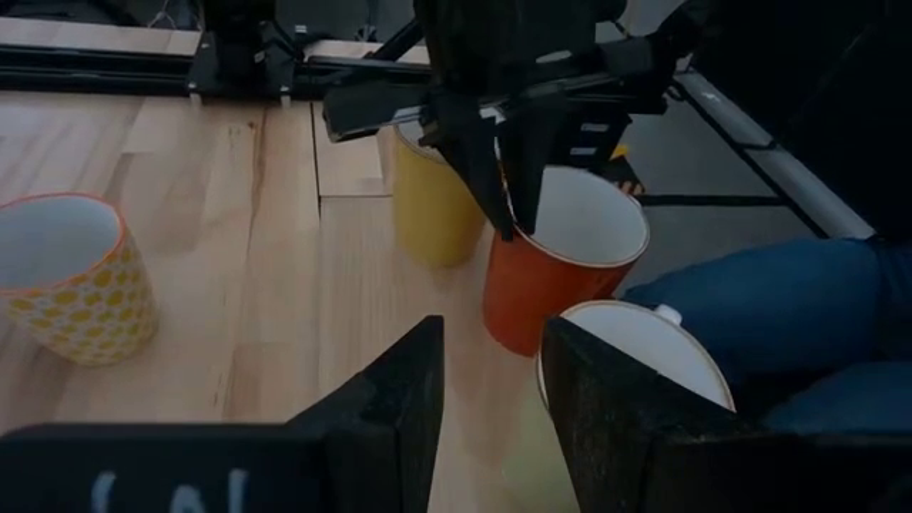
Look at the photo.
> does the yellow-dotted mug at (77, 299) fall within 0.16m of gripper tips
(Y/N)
N
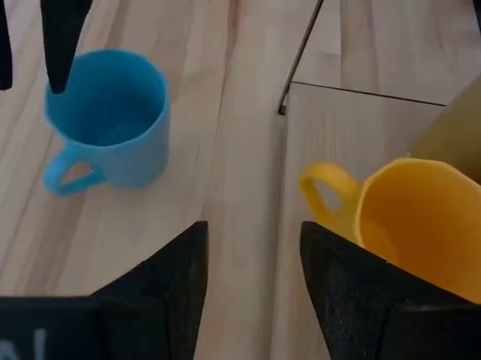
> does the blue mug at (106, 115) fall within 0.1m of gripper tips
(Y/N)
N
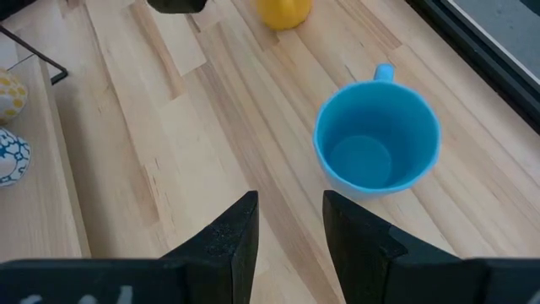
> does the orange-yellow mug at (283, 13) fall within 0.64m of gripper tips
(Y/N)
Y
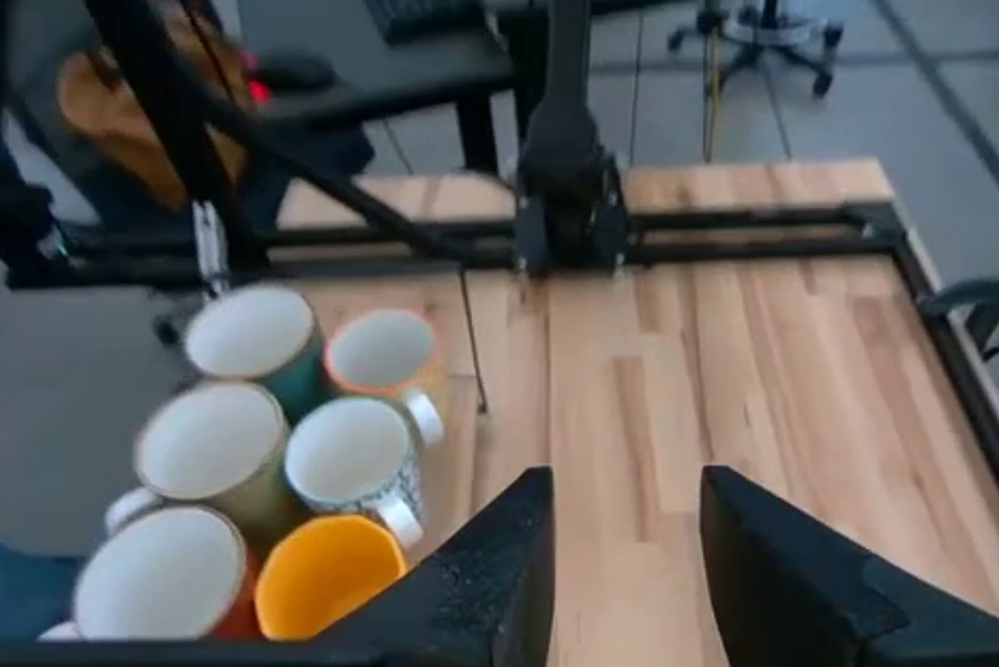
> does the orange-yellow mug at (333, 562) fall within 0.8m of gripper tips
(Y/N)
Y
